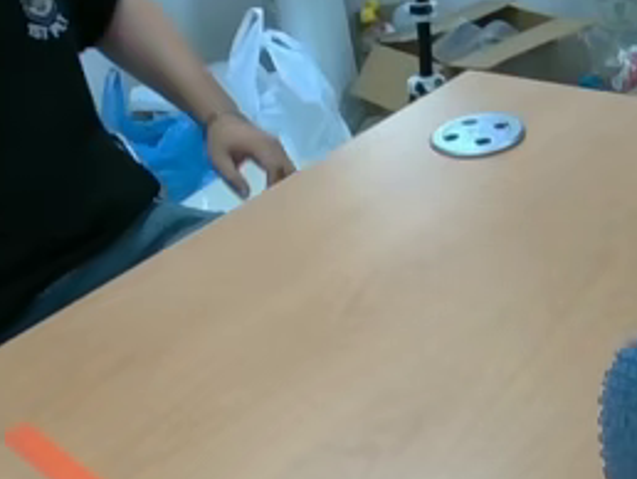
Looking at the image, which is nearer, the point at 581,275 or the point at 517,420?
the point at 517,420

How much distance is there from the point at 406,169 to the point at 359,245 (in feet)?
0.41

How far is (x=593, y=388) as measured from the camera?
1.849 ft

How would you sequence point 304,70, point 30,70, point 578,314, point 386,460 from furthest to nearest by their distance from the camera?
point 304,70
point 30,70
point 578,314
point 386,460

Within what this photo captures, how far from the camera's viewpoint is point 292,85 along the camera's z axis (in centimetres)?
222.0

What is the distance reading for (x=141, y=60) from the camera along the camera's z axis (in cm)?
112.1

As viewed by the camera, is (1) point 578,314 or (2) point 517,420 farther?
(1) point 578,314

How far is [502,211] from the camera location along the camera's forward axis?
2.471 feet

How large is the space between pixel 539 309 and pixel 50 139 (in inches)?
21.05

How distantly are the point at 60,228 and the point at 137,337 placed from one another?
331 mm

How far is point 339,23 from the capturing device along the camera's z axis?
2.53 m

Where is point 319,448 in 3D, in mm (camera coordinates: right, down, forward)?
(0, 118, 548)

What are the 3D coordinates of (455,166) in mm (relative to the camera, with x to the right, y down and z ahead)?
(109, -58, 831)

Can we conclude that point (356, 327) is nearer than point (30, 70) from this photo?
Yes

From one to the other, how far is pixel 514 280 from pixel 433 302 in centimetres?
5.7

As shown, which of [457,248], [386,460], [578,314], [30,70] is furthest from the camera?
[30,70]

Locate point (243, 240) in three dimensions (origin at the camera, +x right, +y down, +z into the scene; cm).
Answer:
(-6.1, 0.1, 77.2)

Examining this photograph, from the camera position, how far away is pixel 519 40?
2.26 meters

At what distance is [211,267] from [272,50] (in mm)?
1565

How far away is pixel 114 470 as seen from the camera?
0.55m

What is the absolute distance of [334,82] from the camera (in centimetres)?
258.8

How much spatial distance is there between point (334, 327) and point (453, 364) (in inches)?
3.47

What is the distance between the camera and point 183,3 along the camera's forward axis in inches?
102.19
